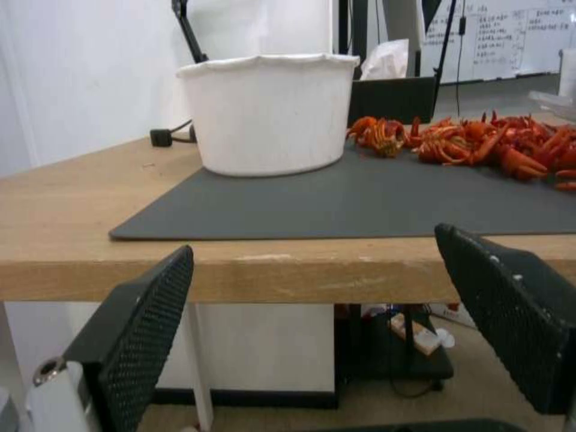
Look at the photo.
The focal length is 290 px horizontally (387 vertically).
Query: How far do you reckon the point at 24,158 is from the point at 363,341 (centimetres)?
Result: About 122.6 cm.
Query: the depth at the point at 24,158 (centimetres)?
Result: About 82.9 cm.
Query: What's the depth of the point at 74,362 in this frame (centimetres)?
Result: About 6.7 cm.
